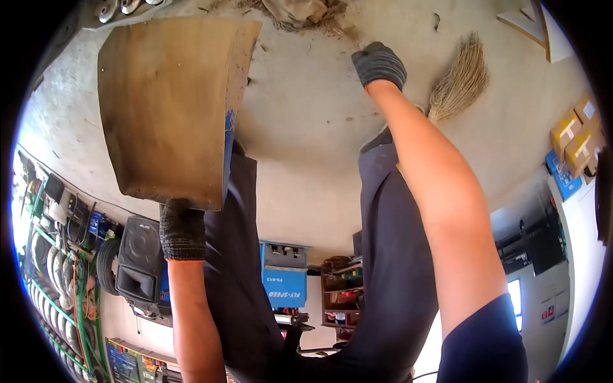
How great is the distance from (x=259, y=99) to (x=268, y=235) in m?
1.08

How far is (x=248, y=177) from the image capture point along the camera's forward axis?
0.52 m

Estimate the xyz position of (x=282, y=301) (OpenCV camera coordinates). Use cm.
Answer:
(-23.1, 80.9, 135.0)

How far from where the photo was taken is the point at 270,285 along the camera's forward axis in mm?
1342

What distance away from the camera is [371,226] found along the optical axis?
451 mm

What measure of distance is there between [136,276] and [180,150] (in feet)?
4.66

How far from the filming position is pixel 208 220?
0.41m

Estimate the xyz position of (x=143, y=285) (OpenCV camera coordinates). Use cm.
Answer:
(-120.0, 63.6, 89.1)

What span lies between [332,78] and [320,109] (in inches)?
4.02

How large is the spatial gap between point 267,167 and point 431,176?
582mm

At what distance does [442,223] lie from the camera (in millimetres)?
187

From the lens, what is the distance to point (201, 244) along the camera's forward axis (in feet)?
0.94

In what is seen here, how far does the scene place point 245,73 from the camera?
18.5 centimetres

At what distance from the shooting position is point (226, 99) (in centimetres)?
19.0

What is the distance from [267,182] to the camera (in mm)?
768

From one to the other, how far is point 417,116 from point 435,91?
27.6cm

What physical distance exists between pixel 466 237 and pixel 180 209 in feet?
1.30

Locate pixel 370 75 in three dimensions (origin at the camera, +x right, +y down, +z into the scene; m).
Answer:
(0.101, -0.211, 0.285)
